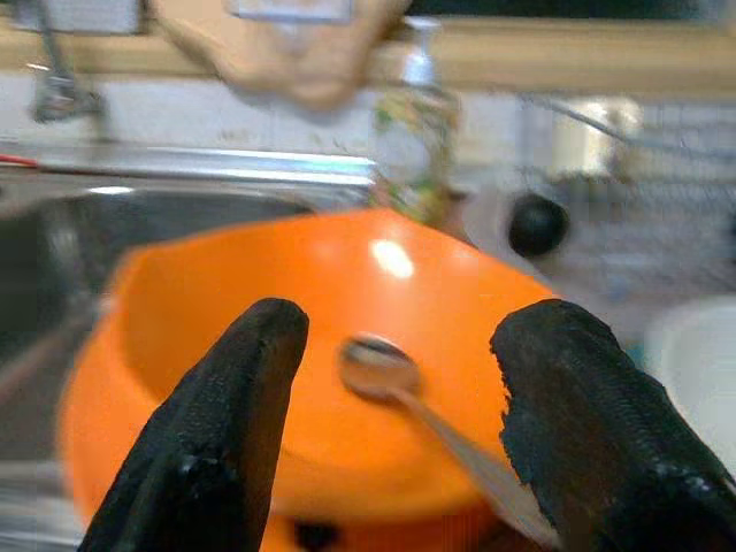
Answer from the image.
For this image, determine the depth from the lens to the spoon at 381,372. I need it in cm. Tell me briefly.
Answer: 24.4 centimetres from the camera.
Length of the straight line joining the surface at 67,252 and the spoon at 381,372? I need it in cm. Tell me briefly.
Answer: Roughly 46.3 centimetres.
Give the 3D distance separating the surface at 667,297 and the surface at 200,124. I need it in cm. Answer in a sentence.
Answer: It comes to 54.5 centimetres.
